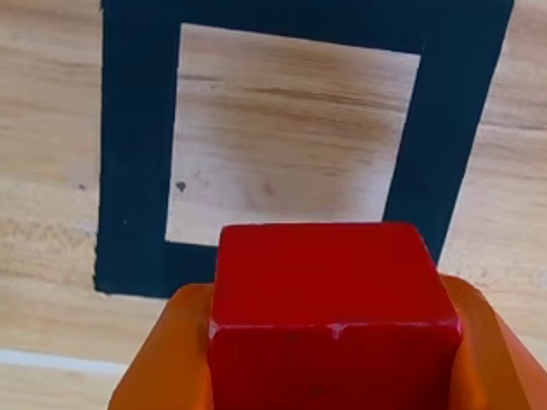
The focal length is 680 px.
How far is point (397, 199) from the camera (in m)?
0.195
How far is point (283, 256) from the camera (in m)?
0.126
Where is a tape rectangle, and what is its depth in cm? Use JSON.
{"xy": [135, 104], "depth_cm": 18.3}
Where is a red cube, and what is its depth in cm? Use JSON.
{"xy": [331, 320], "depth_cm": 10.8}
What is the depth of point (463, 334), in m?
0.110
